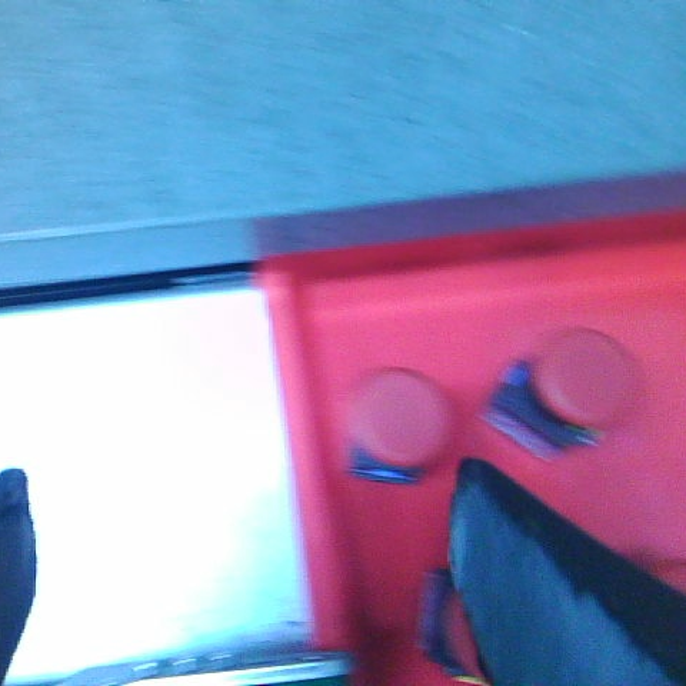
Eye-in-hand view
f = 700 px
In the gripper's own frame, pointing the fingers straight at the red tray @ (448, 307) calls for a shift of 10 cm to the right and 5 cm down.
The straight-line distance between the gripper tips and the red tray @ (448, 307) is 27 cm.
